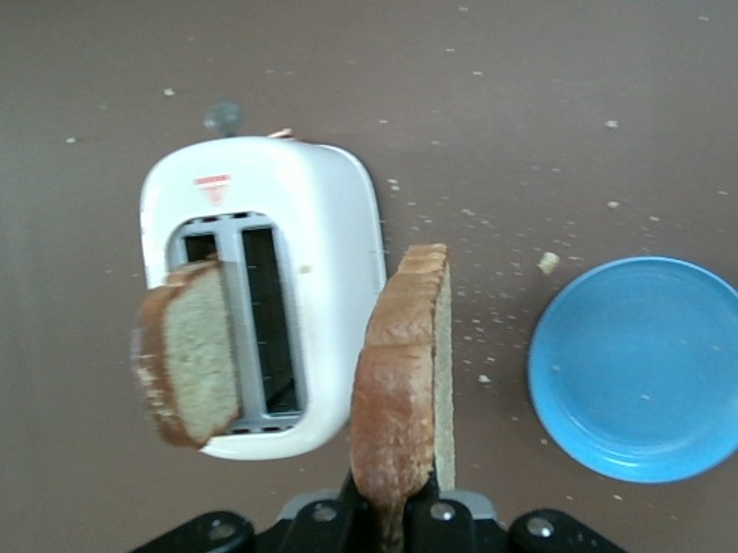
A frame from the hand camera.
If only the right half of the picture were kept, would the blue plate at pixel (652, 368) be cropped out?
no

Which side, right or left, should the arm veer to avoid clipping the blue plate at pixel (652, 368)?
left

